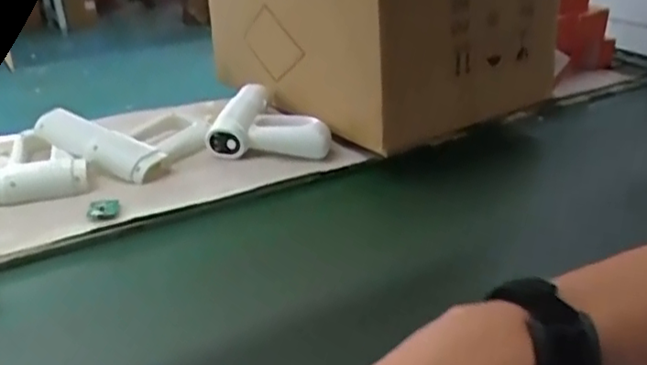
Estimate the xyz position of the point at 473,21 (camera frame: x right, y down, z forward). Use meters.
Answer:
(0.192, -0.207, 0.806)

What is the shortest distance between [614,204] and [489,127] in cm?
24.5

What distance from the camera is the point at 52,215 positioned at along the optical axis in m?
0.793

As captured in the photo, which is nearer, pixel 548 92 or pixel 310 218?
pixel 310 218

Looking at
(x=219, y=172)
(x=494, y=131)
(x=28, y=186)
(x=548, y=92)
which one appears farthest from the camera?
(x=548, y=92)

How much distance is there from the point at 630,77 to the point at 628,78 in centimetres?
2.2

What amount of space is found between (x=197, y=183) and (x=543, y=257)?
1.896 feet

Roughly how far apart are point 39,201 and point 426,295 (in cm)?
59.3

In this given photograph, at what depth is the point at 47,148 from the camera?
0.899 m

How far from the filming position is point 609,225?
40.51 inches

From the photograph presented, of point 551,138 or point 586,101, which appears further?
point 586,101

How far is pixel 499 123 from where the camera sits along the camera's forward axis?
3.443 ft

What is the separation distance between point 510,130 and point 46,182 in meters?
0.719

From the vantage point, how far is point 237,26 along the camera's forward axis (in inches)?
43.99

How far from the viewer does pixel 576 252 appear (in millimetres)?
1049

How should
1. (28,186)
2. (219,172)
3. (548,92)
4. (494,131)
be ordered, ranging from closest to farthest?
(28,186) < (219,172) < (494,131) < (548,92)

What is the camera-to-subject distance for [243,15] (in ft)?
3.544

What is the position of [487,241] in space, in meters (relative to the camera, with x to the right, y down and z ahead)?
(0.263, 0.095, 1.008)

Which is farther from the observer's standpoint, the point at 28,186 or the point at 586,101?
the point at 586,101

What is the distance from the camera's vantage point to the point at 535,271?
3.479ft

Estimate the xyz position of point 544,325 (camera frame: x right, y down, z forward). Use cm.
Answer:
(11.0, 7.1, 31.1)

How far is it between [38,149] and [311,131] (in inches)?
15.46

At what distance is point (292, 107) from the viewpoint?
1091mm
